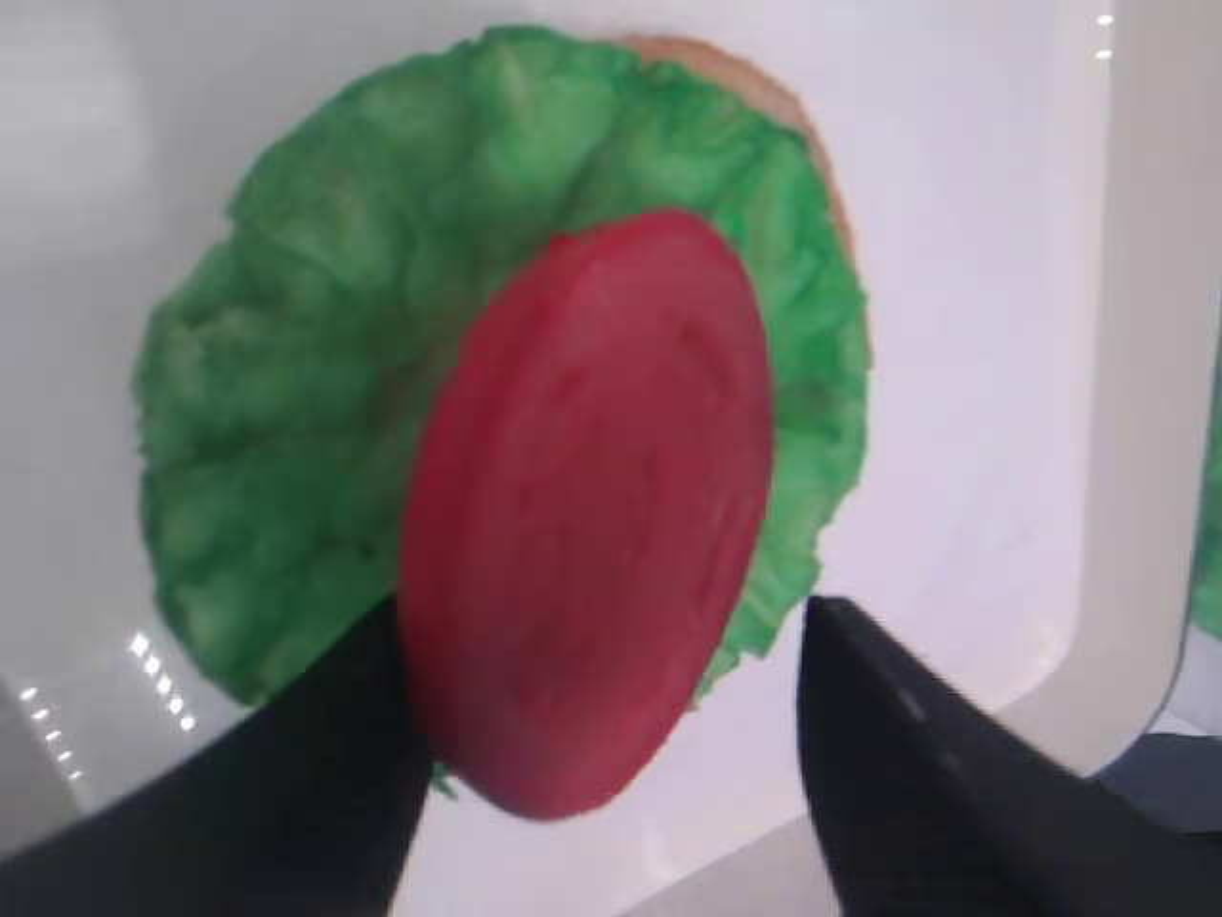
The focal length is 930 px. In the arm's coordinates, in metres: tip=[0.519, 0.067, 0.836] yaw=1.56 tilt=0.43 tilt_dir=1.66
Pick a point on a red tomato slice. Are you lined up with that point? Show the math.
Red tomato slice: pixel (594, 507)
Going straight down, the gripper lands at: (621, 631)
Offset right in the picture ≈ -0.004 m
Offset up in the picture ≈ 0.019 m
Picture right, in the arm's axes = (cos(yaw), sin(yaw)) = (cos(1.56), sin(1.56)) = (0.011, 1.000)
Picture up, in the arm's axes = (-sin(yaw), cos(yaw)) = (-1.000, 0.011)
Move = offset right * picture right + offset up * picture up = -0.004 * (0.011, 1.000) + 0.019 * (-1.000, 0.011) = (-0.019, -0.004) m
New position = tip + move = (0.519, 0.067) + (-0.019, -0.004) = (0.500, 0.063) m
Distance to move = sqrt((-0.019)^2 + (-0.004)^2) = 0.019 m
Lined up (within 0.02 m)? 0.019 < 0.02, so yes
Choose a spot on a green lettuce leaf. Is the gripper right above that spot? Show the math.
Green lettuce leaf: pixel (306, 383)
Going straight down, the gripper lands at: (621, 631)
Offset right in the picture ≈ -0.031 m
Offset up in the picture ≈ 0.029 m
Picture right, in the arm's axes = (cos(yaw), sin(yaw)) = (cos(1.56), sin(1.56)) = (0.011, 1.000)
Picture up, in the arm's axes = (-sin(yaw), cos(yaw)) = (-1.000, 0.011)
Move = offset right * picture right + offset up * picture up = -0.031 * (0.011, 1.000) + 0.029 * (-1.000, 0.011) = (-0.029, -0.031) m
New position = tip + move = (0.519, 0.067) + (-0.029, -0.031) = (0.490, 0.036) m
Distance to move = sqrt((-0.029)^2 + (-0.031)^2) = 0.042 m
Lined up (within 0.02 m)? 0.042 >= 0.02, so no
